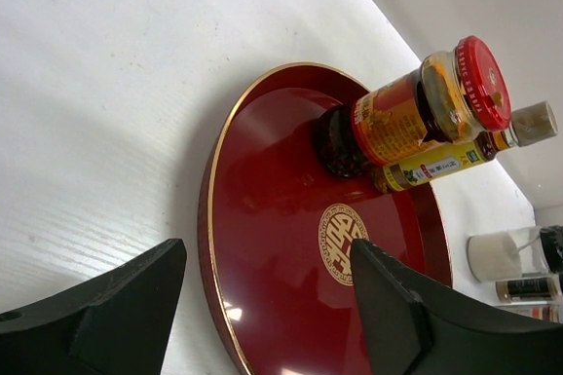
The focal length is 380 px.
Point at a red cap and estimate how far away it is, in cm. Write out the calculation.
Pixel: (478, 70)
Edge pixels: (466, 38), (500, 129)
Size in pixels = sqrt((500 - 466)**2 + (129 - 38)**2) = 97 px
Physical size ~ 6.2 cm
Depth = focal length * physical size / size in pixels = 380 * 6.2 / 97 = 24.3 cm
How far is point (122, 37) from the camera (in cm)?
22.6
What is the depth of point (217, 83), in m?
0.269
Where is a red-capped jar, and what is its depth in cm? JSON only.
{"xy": [453, 97], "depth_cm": 23.8}
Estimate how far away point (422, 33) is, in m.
0.548
